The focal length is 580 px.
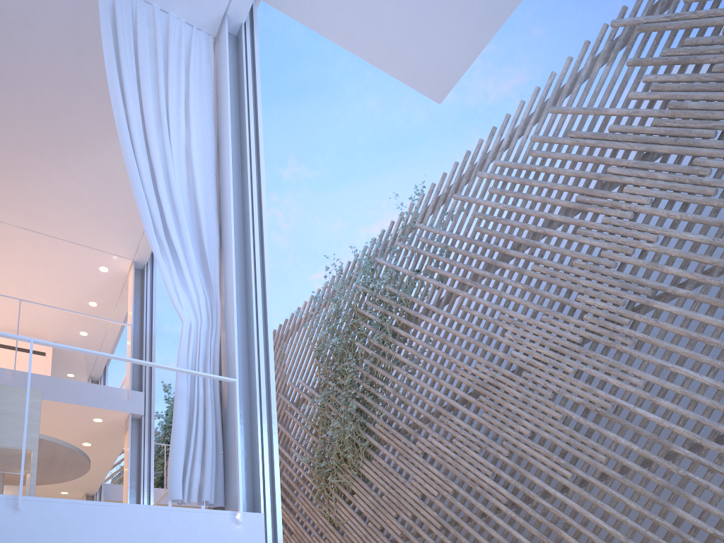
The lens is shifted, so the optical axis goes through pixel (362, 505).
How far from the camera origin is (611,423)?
296 centimetres

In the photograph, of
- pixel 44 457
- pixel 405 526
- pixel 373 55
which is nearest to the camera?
pixel 44 457

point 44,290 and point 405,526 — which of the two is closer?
point 44,290

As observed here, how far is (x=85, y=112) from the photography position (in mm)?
3029

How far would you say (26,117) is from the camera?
3.03 m

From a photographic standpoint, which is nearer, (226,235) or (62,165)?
(226,235)

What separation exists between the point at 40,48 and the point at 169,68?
735mm

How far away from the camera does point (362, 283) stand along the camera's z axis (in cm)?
475

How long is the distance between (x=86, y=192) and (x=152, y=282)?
740 mm

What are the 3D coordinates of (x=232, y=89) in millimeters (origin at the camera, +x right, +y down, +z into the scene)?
(-584, -1882, 2631)

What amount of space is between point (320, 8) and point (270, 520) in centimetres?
261

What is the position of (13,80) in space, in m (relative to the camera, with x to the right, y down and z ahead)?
(-1.70, -2.07, 2.84)

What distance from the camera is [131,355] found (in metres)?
3.89

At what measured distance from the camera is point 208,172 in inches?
97.6

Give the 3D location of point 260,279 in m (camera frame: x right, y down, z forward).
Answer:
(-0.41, -0.91, 2.34)

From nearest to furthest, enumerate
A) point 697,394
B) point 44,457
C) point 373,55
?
1. point 44,457
2. point 697,394
3. point 373,55

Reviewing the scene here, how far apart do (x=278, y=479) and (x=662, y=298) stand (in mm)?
2100

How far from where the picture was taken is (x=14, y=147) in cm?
319

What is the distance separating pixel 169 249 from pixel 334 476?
2.49 m

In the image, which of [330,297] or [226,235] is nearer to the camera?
[226,235]

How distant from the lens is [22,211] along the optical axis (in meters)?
3.62

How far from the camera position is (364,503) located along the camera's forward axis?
4352mm

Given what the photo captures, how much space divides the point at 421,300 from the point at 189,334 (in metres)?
2.36
